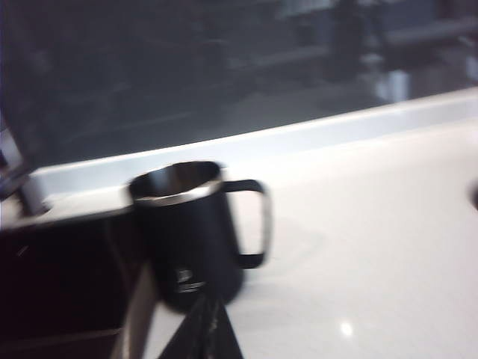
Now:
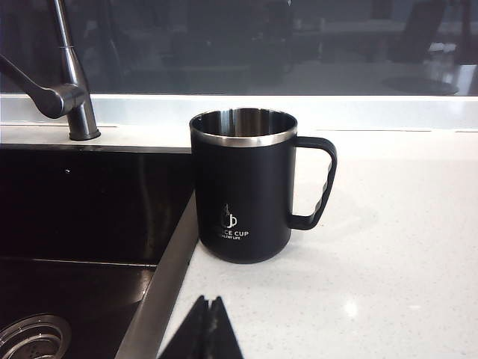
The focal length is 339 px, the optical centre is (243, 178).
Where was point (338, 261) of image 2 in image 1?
[294, 291]
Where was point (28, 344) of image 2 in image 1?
out of view
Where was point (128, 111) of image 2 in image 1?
[78, 177]
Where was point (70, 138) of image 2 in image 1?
[21, 216]
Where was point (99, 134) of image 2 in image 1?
[51, 205]
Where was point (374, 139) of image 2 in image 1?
[318, 162]
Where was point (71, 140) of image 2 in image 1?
[22, 218]
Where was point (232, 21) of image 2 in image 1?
[166, 76]
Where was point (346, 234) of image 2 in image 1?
[300, 262]
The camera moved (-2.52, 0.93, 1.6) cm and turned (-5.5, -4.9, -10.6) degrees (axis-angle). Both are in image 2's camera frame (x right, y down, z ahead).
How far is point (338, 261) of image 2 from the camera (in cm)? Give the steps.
Match in image 1: (294, 291)
Lens distortion: small
With the camera's turn undone = (294, 291) rotated by (5.5, 4.9, 10.6) degrees = (304, 267)
Parallax in x = 304 - 338 = -34 px
Pixels from centre = 304 - 243 = 61 px
Depth = (focal length * move right - pixels from centre * move ahead) / parallax = (339 * (-2.52) - 61 * 1.6) / (-34) = (-854.28 - 97.6) / (-34) = -951.88 / (-34) = 28.0 cm
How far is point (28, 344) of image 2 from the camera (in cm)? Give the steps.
Match in image 1: out of view, so can't triangulate
Estimated depth ~ 43.4 cm
